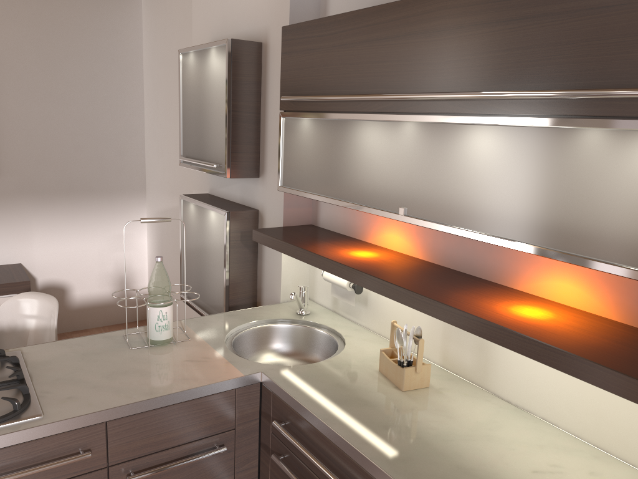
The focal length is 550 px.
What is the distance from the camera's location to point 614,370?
3.62 feet

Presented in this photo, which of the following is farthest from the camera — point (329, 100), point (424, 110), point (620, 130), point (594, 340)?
point (329, 100)

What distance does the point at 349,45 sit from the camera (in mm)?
1685

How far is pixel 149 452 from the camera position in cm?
164

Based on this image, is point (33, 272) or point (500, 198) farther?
point (33, 272)

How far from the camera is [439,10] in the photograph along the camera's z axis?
1.38 m

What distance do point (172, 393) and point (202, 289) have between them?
1224 mm

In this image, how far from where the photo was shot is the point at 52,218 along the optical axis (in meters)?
4.15

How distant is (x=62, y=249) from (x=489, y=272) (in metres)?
3.55

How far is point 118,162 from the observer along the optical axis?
434cm

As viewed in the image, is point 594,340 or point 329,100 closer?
point 594,340

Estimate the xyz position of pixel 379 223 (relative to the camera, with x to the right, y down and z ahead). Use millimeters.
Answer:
(233, -61, 2119)

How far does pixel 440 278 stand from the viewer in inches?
67.4

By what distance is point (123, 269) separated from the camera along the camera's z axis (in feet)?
14.9

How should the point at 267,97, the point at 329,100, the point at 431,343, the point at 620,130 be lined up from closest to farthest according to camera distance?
1. the point at 620,130
2. the point at 329,100
3. the point at 431,343
4. the point at 267,97

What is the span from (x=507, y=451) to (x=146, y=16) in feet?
13.0

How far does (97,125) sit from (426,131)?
3424 mm

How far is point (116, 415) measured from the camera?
1.56 metres

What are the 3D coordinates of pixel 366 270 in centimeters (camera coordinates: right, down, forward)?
(15, 10, 177)

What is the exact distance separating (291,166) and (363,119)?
1.49ft

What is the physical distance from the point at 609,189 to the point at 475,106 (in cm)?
38

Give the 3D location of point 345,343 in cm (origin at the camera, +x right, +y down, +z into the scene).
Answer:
(10, 39, 208)

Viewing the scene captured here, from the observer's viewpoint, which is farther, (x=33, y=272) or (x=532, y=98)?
(x=33, y=272)
